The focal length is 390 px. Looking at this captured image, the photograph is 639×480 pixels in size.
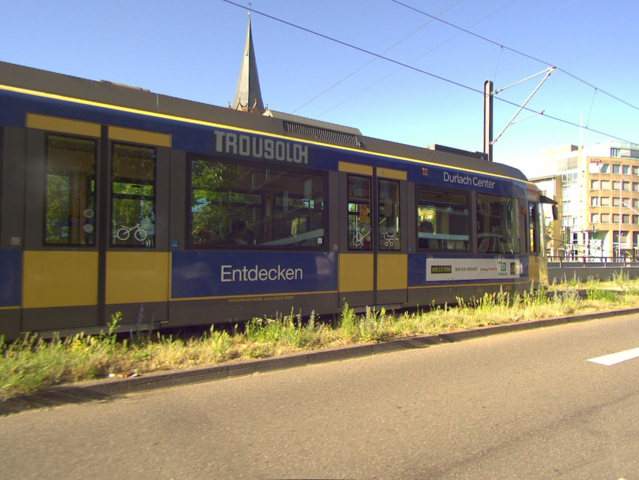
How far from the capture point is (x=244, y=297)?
18.6ft

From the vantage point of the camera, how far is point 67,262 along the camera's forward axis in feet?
14.7

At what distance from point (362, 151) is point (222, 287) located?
128 inches

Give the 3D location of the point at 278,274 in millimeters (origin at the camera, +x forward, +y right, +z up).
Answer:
(5923, -616, -493)

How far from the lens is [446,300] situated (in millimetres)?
8213

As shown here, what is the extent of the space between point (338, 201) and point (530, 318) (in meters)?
4.22

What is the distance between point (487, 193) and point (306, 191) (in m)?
5.37

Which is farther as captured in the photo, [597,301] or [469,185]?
[597,301]

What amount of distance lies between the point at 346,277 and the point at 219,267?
2.19m

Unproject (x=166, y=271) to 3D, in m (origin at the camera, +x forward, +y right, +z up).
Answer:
(5.08, -1.99, -0.40)

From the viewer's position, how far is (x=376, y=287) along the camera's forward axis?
692 centimetres

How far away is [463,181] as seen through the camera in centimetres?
824

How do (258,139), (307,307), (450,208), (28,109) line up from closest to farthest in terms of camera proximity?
(28,109) < (258,139) < (307,307) < (450,208)

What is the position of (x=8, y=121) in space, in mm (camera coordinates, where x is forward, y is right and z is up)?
(4268, -3414, 1246)

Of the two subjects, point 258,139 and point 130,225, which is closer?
point 130,225

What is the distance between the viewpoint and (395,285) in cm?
714

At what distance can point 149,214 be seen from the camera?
4937mm

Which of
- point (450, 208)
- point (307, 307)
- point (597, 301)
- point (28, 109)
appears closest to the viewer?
point (28, 109)

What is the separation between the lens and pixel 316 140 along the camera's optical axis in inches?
252

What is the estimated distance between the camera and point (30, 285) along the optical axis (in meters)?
4.30

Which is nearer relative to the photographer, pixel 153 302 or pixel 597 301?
pixel 153 302

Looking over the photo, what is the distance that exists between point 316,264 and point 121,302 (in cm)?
285

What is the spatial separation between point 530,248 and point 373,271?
5603 millimetres
